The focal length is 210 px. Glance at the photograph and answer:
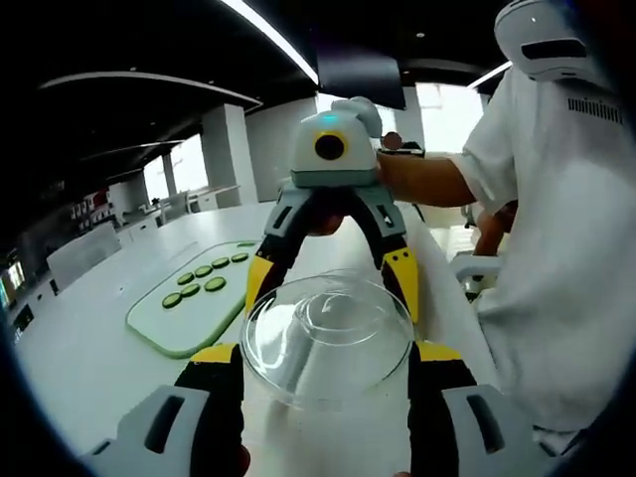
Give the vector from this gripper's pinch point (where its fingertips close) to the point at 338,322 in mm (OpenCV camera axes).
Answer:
(12, 5, 15)

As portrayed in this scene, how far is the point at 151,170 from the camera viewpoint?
14.969 ft

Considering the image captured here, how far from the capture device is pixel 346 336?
128 mm

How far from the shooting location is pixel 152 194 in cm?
467.3

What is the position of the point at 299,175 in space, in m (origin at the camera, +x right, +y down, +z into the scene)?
(-0.022, -0.060, 0.181)

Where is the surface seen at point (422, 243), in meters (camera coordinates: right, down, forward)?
(0.160, 0.002, 0.315)

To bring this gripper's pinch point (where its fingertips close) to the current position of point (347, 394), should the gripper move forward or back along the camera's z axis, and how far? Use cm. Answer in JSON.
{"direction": "back", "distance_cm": 3.8}

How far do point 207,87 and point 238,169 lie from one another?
197.2 cm

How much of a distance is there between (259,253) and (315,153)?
93 millimetres

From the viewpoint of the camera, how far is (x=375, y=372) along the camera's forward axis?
98 mm

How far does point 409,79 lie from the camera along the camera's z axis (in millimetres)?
3370

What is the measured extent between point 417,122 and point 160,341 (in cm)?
520.1

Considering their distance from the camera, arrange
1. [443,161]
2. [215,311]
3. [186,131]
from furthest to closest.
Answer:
[186,131] → [443,161] → [215,311]

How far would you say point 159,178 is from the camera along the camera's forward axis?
4.855 meters

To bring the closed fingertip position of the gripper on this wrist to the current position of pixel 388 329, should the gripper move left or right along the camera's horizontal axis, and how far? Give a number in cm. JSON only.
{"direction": "right", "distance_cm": 4.4}

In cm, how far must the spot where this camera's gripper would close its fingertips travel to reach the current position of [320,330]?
1.3

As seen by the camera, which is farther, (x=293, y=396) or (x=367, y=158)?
(x=367, y=158)

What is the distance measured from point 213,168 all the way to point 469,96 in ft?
20.604

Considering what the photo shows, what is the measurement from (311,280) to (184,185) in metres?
6.418

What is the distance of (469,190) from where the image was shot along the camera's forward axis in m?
0.266

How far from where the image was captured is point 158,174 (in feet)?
15.778

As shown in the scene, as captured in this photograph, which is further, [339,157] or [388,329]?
[339,157]

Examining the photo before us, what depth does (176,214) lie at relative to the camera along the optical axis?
2233 millimetres

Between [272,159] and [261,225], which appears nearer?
[261,225]

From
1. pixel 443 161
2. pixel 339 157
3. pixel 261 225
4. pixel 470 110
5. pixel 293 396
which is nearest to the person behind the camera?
pixel 293 396

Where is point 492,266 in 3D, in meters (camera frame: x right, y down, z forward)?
(0.377, 0.054, 0.359)

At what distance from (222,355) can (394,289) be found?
0.118 meters
